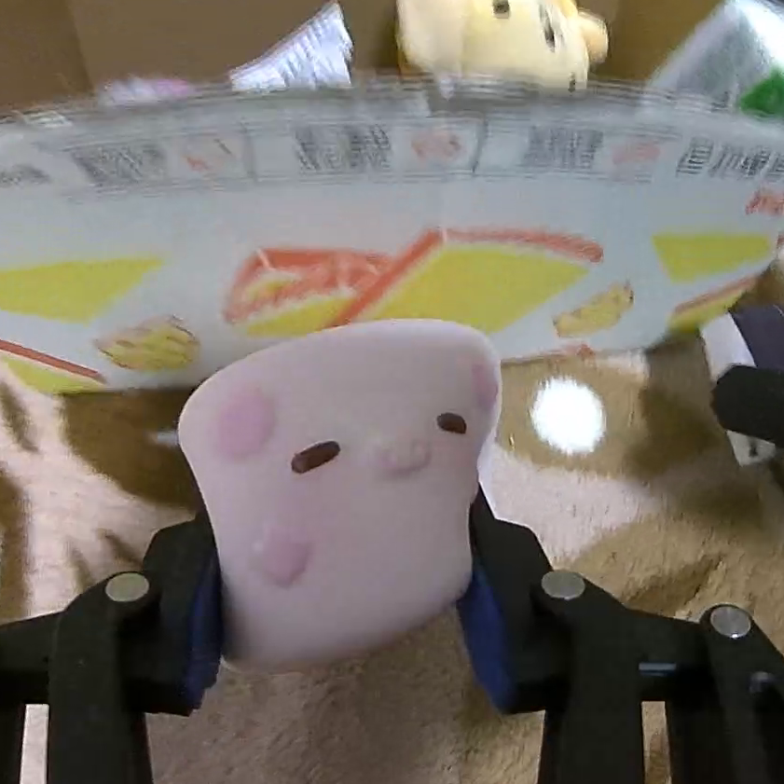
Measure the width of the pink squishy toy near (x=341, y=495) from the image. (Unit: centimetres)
About 4.4 centimetres
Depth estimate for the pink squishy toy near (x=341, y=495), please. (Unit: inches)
About 3.3 inches
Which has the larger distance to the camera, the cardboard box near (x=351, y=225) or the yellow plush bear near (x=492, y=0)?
The yellow plush bear
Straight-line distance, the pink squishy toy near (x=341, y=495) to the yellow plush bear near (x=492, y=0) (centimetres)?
About 16.3 centimetres
